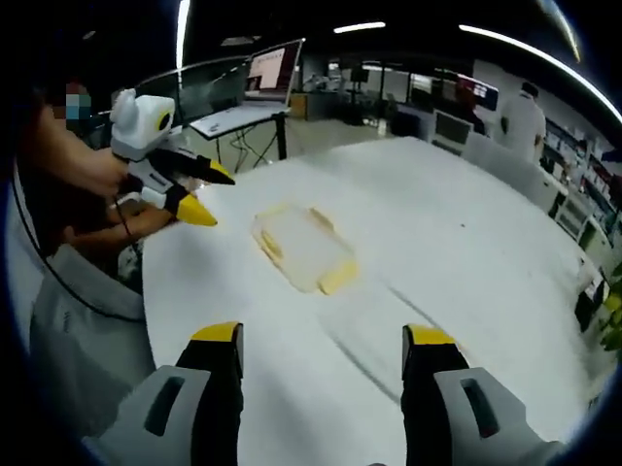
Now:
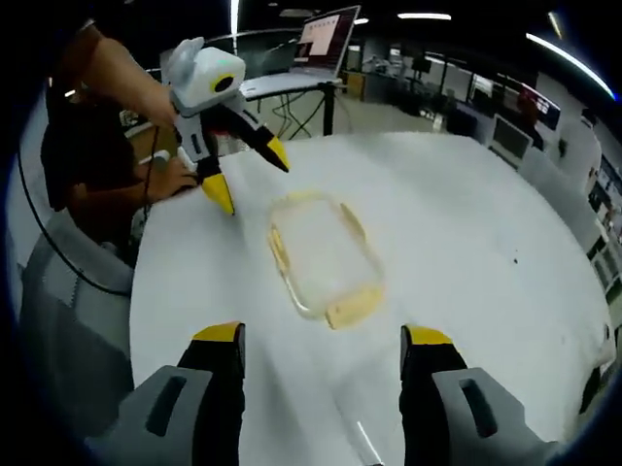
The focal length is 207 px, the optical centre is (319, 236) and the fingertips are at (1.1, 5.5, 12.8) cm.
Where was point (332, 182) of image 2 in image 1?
[299, 195]
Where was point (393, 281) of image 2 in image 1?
[364, 257]
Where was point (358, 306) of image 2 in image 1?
[341, 279]
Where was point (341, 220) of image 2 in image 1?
[314, 220]
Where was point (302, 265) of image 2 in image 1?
[290, 257]
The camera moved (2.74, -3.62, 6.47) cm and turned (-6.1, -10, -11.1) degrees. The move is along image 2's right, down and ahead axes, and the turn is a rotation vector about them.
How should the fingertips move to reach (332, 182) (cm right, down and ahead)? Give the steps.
In image 1: (299, 195)
Lens distortion: too large to triangulate
Depth ≈ 34.8 cm
Right of the camera ≈ 2.3 cm
Down from the camera ≈ -9.5 cm
From the fingertips = (right, down, depth) - fingertips = (2.3, -9.5, 34.8) - (1.1, 5.5, 12.8) = (1.2, -15.0, 22.0) cm
Between the fingers? no
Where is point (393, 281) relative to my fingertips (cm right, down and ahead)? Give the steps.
In image 1: (364, 257)
Lens distortion: too large to triangulate
Depth ≈ 22.3 cm
Right of the camera ≈ 8.5 cm
Down from the camera ≈ 5.1 cm
From the fingertips = (right, down, depth) - fingertips = (8.5, 5.1, 22.3) - (1.1, 5.5, 12.8) = (7.4, -0.4, 9.5) cm
Between the fingers? no
